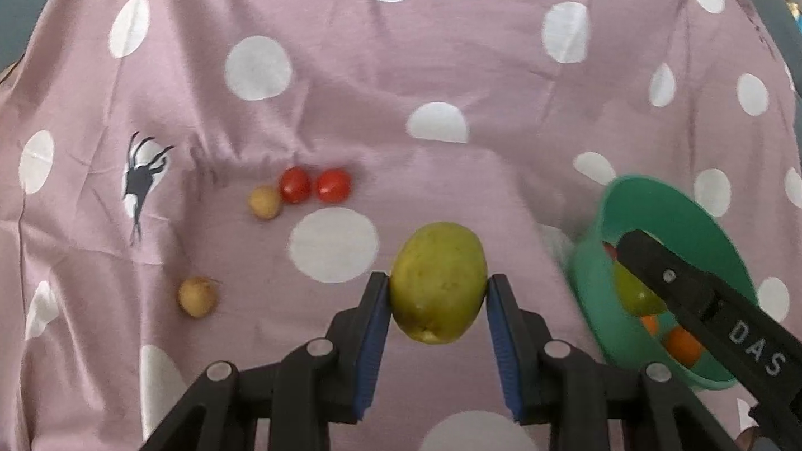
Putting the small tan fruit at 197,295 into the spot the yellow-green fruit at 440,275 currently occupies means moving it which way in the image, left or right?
Right.
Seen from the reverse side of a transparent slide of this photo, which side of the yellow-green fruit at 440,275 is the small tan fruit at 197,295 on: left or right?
Right.
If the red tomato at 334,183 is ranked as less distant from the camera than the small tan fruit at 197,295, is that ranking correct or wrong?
Wrong.
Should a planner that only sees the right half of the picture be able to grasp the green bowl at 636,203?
Yes.
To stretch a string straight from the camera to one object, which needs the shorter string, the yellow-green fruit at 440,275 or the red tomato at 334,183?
The yellow-green fruit.
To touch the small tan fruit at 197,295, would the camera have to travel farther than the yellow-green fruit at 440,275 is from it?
Yes.
